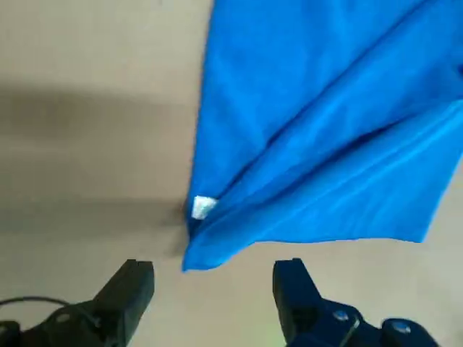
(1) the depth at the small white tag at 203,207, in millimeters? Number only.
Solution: 267
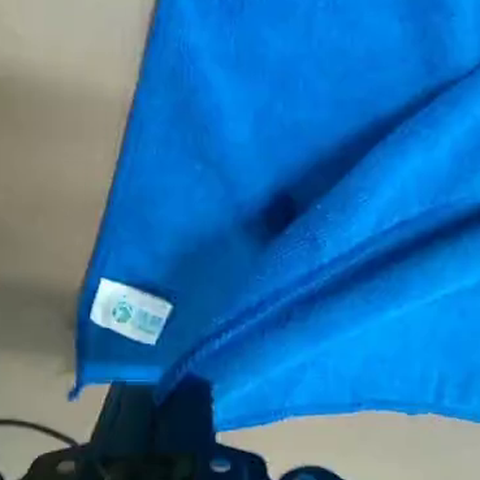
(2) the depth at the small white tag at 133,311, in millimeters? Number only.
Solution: 230
